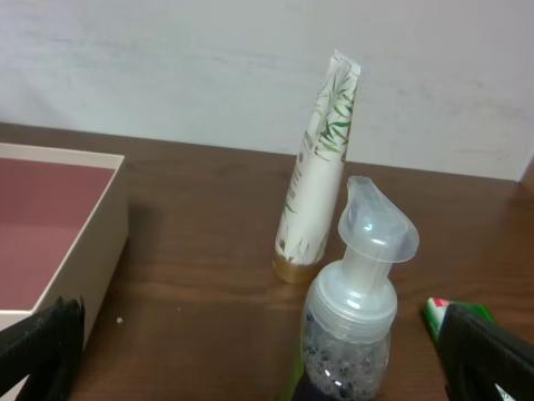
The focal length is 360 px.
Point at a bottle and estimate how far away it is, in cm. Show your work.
Location: (350, 300)
Opposite edges: (312, 285), (396, 307)
Size in pixels = √((396 - 312)² + (307 - 285)²) = 87 px
Real size ≈ 4.1 cm
Distance from the camera = focal length × real size / size in pixels = 360 × 4.1 / 87 = 17.0 cm
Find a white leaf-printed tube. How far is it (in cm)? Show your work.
Location: (302, 237)
Opposite edges: (291, 281), (344, 56)
Size in pixels = √((344 - 291)² + (281 - 56)²) = 231 px
Real size ≈ 20.6 cm
Distance from the camera = focal length × real size / size in pixels = 360 × 20.6 / 231 = 32.1 cm
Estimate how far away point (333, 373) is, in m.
0.165
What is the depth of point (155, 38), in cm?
52.0
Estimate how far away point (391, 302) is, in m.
0.173
